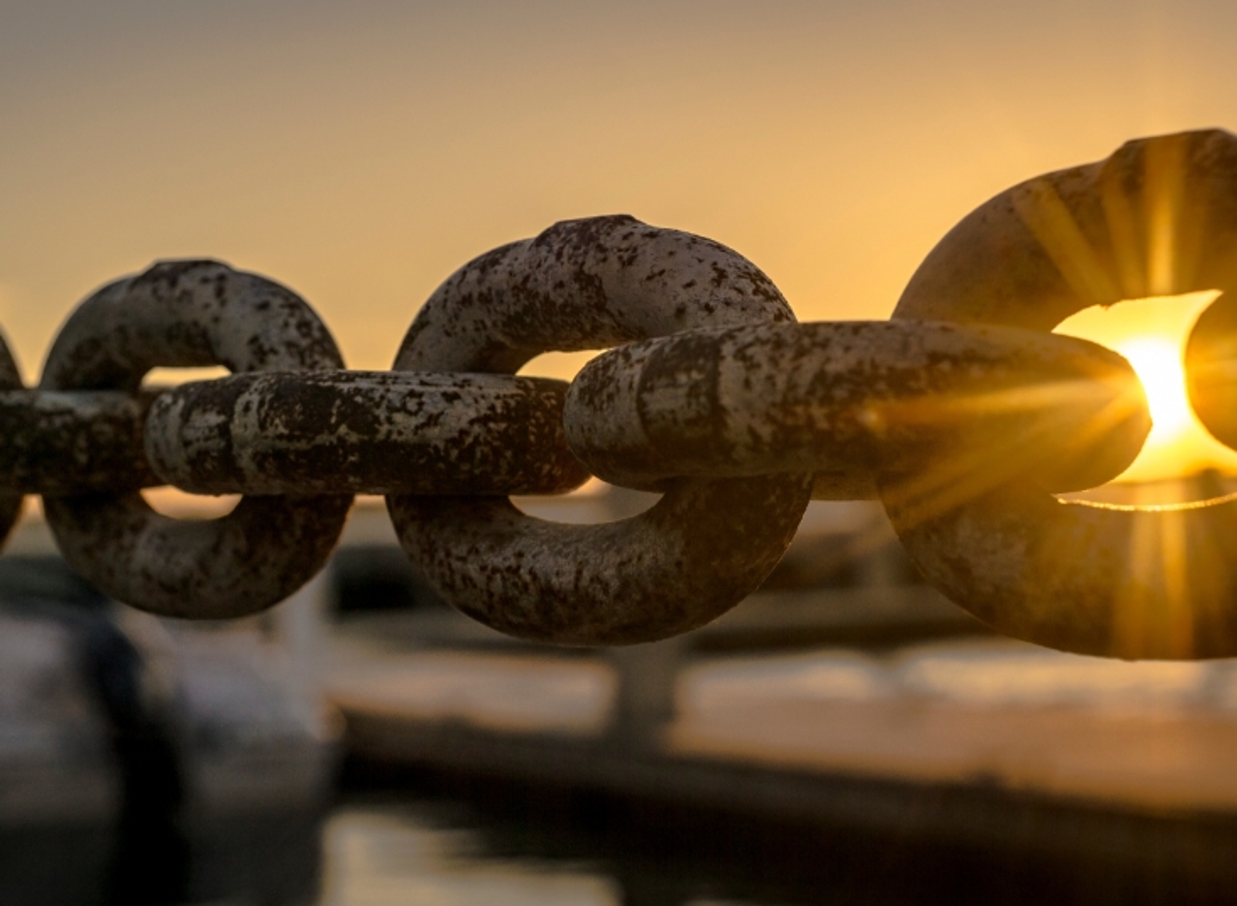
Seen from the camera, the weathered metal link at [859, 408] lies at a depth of 49.4 cm.
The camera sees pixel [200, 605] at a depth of 64.6 cm.
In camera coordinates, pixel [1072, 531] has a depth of 51.3 cm.
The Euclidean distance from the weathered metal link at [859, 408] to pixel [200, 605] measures 22.7 cm.
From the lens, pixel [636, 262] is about 55.5 cm away.
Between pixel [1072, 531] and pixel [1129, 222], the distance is 6.8 cm.
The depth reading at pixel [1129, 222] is 51.9 cm.
